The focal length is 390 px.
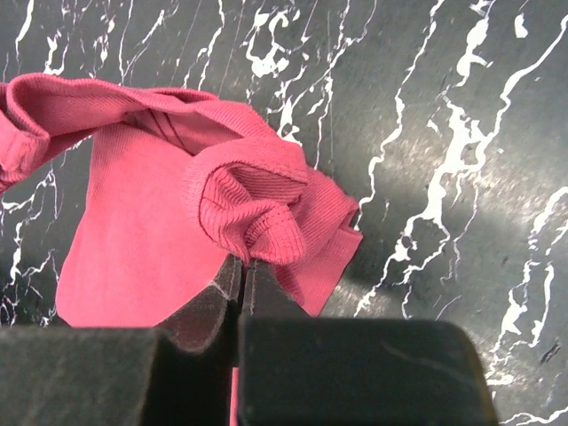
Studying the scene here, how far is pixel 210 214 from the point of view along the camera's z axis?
0.440 feet

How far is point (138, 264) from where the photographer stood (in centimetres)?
24.4

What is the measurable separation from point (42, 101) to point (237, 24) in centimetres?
13.1

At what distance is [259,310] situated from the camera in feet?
0.29

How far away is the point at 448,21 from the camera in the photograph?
213 mm

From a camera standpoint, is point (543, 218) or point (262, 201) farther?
point (543, 218)

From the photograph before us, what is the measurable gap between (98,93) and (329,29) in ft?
0.46

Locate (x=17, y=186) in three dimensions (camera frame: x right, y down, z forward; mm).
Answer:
(-237, -23, 328)

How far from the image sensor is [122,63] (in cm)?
28.5

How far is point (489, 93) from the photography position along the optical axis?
0.683ft

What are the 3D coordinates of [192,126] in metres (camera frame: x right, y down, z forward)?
(-0.053, -0.049, 0.218)

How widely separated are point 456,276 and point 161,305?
0.18m

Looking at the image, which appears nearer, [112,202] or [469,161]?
[469,161]

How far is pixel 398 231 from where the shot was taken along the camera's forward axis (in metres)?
0.23

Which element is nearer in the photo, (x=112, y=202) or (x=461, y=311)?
(x=461, y=311)

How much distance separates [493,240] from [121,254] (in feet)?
0.74

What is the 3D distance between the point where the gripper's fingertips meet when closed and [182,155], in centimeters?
10.8

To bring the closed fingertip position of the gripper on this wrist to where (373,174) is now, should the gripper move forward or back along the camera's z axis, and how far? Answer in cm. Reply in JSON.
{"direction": "forward", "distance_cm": 8.1}

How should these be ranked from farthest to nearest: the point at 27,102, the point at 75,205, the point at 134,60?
the point at 75,205
the point at 134,60
the point at 27,102

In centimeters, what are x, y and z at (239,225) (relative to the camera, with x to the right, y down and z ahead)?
(-1.7, 0.5, 14.0)

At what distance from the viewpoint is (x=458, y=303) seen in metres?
0.22

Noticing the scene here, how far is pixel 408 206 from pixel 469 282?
5.3 cm

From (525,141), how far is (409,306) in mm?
108

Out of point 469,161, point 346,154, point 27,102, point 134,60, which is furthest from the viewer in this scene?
point 134,60

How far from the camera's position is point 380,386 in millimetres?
30

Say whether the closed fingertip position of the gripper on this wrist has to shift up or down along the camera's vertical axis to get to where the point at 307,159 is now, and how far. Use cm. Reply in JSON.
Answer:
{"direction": "up", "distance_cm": 5.3}

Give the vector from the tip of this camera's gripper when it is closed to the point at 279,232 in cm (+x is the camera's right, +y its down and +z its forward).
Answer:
(1.3, -1.2, -0.1)
